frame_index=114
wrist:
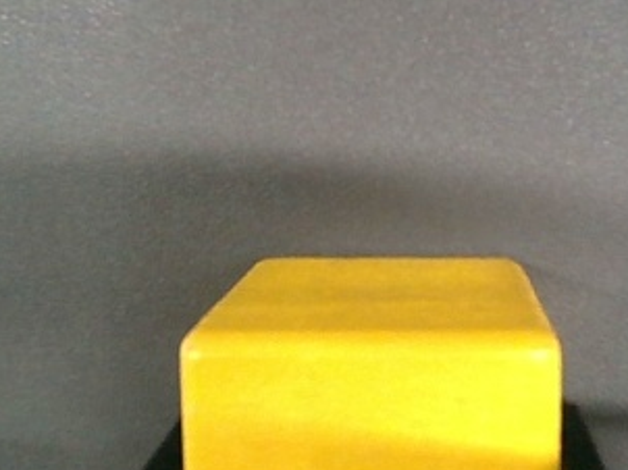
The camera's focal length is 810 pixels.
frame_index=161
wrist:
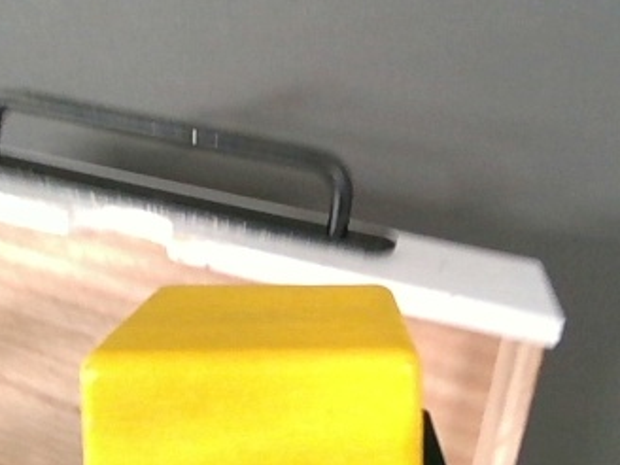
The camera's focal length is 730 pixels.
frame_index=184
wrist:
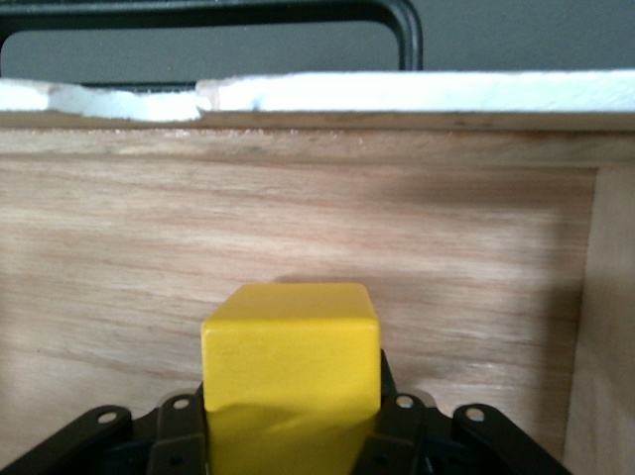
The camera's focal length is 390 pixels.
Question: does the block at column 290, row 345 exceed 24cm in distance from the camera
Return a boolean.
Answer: false

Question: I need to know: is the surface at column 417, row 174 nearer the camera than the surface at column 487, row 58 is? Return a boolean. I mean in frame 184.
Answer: true

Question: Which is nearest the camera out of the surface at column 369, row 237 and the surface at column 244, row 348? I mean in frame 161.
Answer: In the depth comparison of the surface at column 369, row 237 and the surface at column 244, row 348, the closer one is the surface at column 244, row 348.

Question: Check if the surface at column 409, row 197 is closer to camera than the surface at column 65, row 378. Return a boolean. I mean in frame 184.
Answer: true

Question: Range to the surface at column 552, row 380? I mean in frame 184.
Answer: The camera is separated from the surface at column 552, row 380 by 16.8cm.

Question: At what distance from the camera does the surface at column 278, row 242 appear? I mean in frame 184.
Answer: The surface at column 278, row 242 sits 17.1cm from the camera.

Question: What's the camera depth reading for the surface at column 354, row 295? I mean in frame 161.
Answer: The distance between the camera and the surface at column 354, row 295 comes out to 14.2cm.

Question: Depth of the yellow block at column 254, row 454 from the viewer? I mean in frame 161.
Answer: The camera sees the yellow block at column 254, row 454 at a depth of 10.4cm.

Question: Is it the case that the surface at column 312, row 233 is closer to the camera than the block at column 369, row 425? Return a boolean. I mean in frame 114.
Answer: false

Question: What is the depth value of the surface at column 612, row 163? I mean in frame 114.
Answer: From where the picture was taken, the surface at column 612, row 163 is about 14.4cm away.

